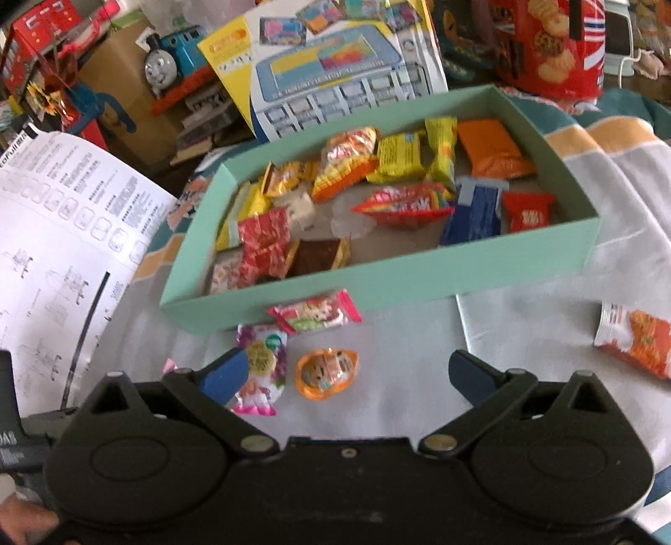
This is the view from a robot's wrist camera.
(1) What is the direct line distance between the red biscuit tin seen at [550, 46] and the mint-green box seen at [378, 277]?
Solution: approx 0.398 m
(2) Give the 3D distance separating the pink-green bar seen at [315, 315] and the blue toy train seen at [172, 63].
Solution: approx 0.628 m
(3) Checking: how far is the orange egg-shaped treat seen at [325, 371] from the purple-pink bag seen at [262, 369]?
Solution: That's roughly 0.061 m.
(4) Of the pink-green bar seen at [315, 315] and the toy tablet carton seen at [336, 67], is the latter farther from the camera? True or false?
Solution: True.
(5) Is the red biscuit tin seen at [550, 46] or is the orange egg-shaped treat seen at [325, 371] the farther one from the camera?
Solution: The red biscuit tin, by depth.
(6) Is the purple-pink bag seen at [262, 369] or is the blue toy train seen at [172, 63] the farther one from the camera?
Solution: The blue toy train lies farther out.
(7) So how far is the toy tablet carton seen at [336, 67] from the point at [516, 475]?
Solution: Just about 0.455 m.
